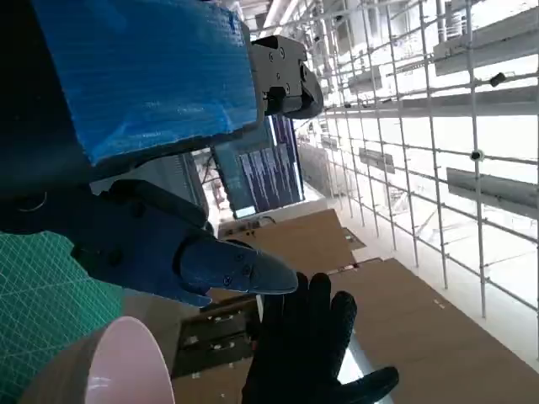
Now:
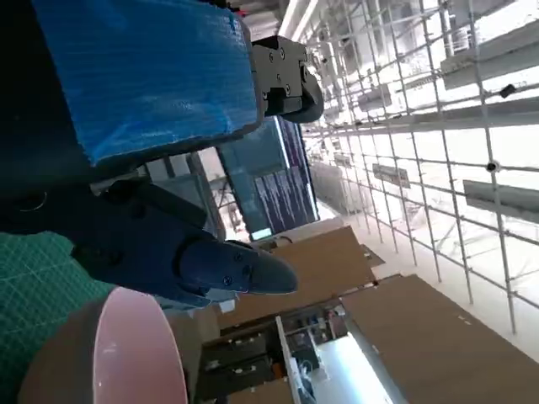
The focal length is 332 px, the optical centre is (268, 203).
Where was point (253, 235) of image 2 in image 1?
[237, 213]
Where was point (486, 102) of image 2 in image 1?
[475, 90]
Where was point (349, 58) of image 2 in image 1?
[341, 37]
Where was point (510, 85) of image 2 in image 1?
[501, 74]
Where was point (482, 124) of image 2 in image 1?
[470, 112]
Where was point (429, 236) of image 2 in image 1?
[410, 222]
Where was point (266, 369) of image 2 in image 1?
[245, 345]
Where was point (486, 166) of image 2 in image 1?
[470, 154]
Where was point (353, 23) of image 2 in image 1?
[348, 1]
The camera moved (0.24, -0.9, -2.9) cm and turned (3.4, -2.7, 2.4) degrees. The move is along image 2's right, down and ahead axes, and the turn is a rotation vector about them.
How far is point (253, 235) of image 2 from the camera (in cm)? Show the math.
Match in image 1: (237, 213)
Lens distortion: small
Corrected for the turn = (237, 213) rotated by (-3.4, 2.7, -2.4) degrees = (253, 234)
Disparity in y = 234 - 235 = -1 px, too small to triangulate
Depth: about 140.0 cm
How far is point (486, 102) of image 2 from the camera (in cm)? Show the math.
Match in image 1: (475, 90)
Lens distortion: small
Corrected for the turn = (475, 90) rotated by (-3.4, 2.7, -2.4) degrees = (488, 100)
Disparity in x = 488 - 486 = 2 px, too small to triangulate
Depth: about 256.2 cm
